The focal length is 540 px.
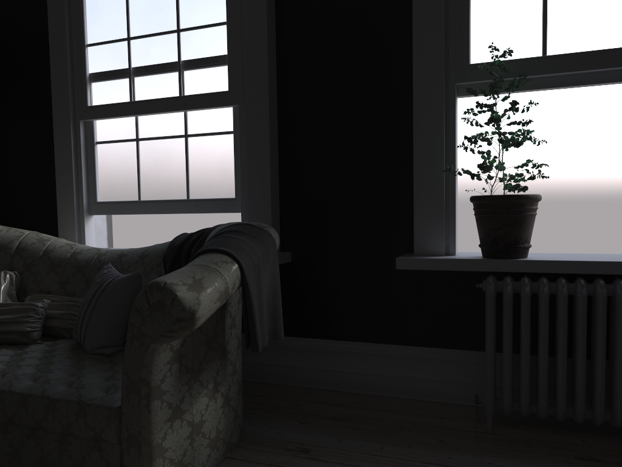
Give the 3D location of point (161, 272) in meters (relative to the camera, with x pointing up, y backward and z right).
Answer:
(-0.16, -3.18, -0.88)

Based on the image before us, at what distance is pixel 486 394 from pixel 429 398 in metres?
0.52

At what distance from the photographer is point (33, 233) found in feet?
12.4

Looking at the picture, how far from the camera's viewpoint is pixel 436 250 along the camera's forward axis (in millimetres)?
3157

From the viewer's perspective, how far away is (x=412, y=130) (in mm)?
3301

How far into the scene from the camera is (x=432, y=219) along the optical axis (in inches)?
124

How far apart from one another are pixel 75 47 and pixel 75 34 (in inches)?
3.5

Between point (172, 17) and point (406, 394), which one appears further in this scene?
point (172, 17)

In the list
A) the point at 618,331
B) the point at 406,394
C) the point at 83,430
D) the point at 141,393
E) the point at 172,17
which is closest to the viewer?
the point at 141,393

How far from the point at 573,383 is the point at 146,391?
2204mm

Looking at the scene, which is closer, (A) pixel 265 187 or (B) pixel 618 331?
(B) pixel 618 331

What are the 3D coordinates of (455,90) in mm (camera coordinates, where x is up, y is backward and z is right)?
(882, -3088, 827)

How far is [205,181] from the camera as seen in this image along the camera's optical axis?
3821 mm

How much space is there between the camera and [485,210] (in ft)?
9.49

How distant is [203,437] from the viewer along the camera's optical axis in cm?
240

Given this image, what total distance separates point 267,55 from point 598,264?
7.54 feet

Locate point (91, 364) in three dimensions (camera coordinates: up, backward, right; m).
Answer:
(-0.59, -2.65, -1.08)

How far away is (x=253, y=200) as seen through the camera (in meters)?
3.57

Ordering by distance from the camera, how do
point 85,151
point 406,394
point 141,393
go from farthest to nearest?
1. point 85,151
2. point 406,394
3. point 141,393

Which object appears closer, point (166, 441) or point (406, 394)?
point (166, 441)

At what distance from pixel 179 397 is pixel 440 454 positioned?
129 centimetres

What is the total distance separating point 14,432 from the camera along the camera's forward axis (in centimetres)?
238

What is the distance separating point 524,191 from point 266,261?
1394mm
